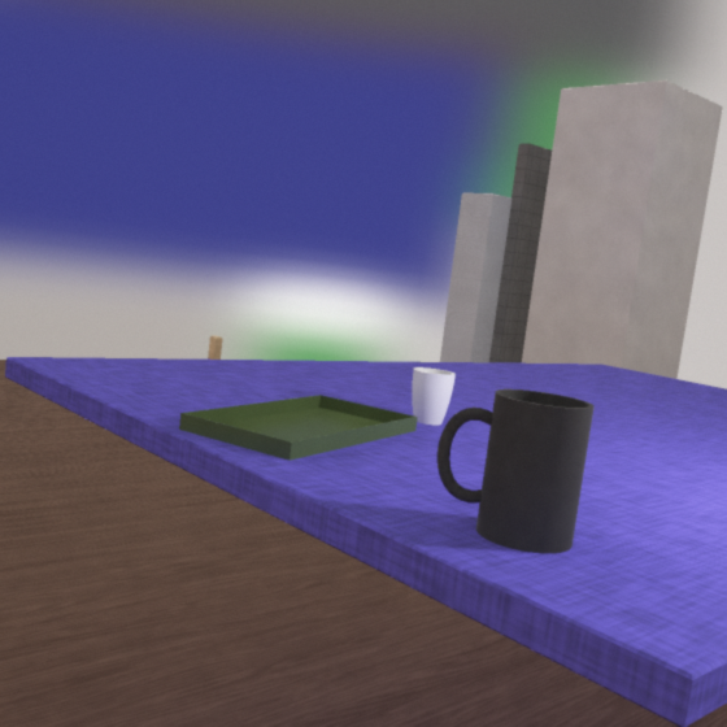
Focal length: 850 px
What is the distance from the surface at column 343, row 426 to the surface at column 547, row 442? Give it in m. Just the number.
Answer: 0.398
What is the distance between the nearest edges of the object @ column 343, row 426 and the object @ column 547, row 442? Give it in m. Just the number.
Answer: 0.184
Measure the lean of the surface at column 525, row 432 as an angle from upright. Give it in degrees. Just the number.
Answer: 0
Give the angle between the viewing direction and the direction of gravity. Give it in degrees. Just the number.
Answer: 83
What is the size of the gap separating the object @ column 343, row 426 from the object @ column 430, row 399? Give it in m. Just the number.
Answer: 0.046
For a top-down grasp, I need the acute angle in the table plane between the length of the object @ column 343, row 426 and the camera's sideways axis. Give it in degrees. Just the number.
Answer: 58
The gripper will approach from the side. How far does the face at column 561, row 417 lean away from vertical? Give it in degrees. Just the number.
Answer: 0
